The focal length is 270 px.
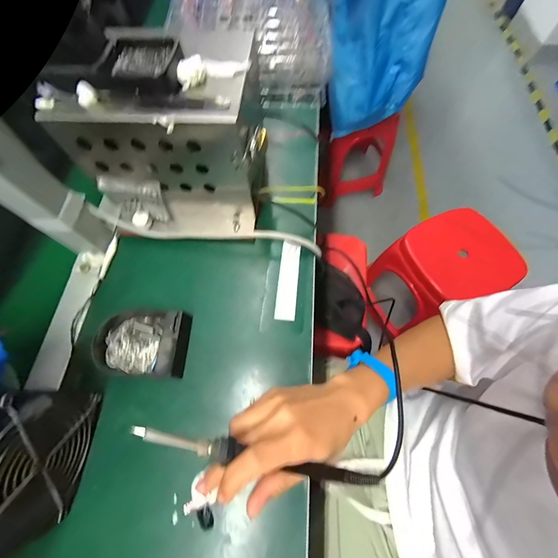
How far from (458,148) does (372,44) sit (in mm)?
1370

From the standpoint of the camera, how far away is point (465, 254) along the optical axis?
71.0 centimetres

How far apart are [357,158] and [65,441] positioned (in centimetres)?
147.4

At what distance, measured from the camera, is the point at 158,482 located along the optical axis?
278 mm

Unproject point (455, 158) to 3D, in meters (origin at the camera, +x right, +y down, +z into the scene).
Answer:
(1.163, -0.793, 1.759)

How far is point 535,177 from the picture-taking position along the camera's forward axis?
1575 millimetres

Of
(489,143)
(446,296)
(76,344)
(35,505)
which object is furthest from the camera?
(489,143)

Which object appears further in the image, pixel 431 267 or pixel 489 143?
pixel 489 143

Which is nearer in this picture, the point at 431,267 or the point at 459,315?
the point at 459,315

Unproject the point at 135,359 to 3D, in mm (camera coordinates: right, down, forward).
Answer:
(-169, 95, 313)

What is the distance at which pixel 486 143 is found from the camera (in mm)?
1599

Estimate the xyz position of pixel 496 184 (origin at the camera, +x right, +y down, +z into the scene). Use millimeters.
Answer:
(1376, -596, 1688)

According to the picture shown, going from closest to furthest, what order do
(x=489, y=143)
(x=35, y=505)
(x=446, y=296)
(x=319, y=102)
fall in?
(x=35, y=505), (x=319, y=102), (x=446, y=296), (x=489, y=143)

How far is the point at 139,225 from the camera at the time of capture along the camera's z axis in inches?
14.68

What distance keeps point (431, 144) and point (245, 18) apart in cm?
180.6

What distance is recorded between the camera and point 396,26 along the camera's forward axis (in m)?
0.69

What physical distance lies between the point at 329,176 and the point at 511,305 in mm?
980

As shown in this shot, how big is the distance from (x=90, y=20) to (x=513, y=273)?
4.676 ft

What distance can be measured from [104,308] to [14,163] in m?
0.18

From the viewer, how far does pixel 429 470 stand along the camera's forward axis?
1.212 ft

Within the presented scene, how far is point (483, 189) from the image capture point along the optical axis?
1735 mm

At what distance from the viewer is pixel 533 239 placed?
1.79m
